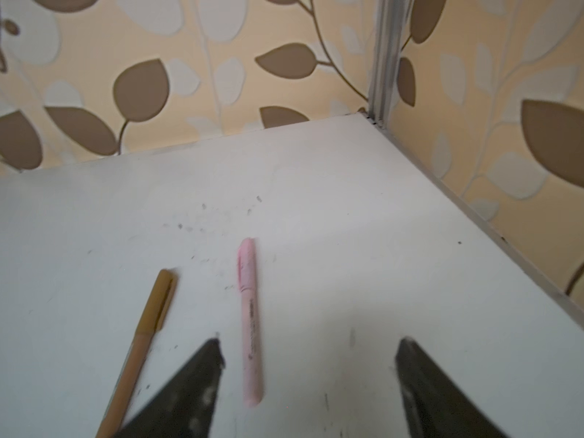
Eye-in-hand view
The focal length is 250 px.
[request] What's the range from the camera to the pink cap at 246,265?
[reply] 0.249 m
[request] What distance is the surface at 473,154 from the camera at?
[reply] 0.308 m
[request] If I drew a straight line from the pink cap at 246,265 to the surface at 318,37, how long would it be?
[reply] 0.392 m
